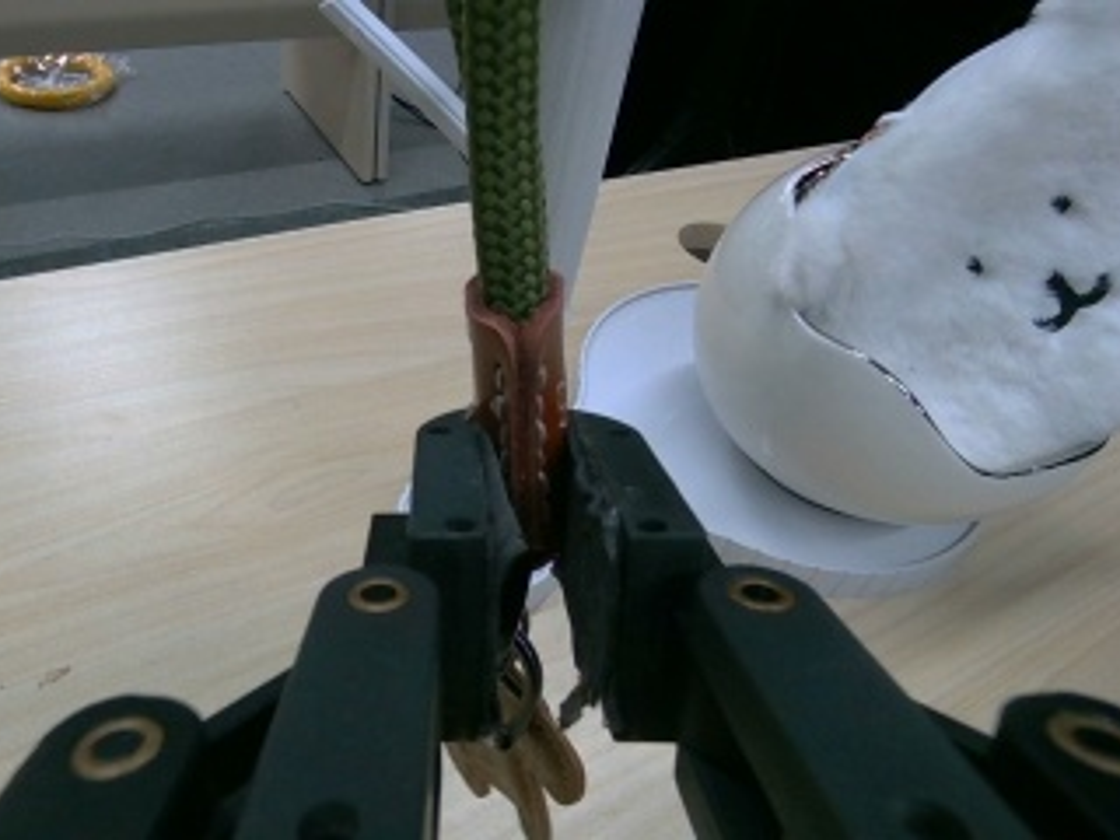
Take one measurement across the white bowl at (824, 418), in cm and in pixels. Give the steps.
True size ≈ 11.7 cm
Opposite edges: (721, 241), (983, 514)
Size in the image = √((983 - 721)² + (514 - 241)²) = 378 px
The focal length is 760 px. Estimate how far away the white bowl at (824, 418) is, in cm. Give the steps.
Distance = focal length × true size / size in the image = 760 × 11.7 / 378 = 23.5 cm
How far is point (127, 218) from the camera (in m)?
1.552
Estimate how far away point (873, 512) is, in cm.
24.3
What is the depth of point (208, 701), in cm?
21.5
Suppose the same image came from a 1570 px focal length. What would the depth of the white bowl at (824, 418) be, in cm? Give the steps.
Distance = focal length × true size / size in the image = 1570 × 11.7 / 378 = 48.6 cm
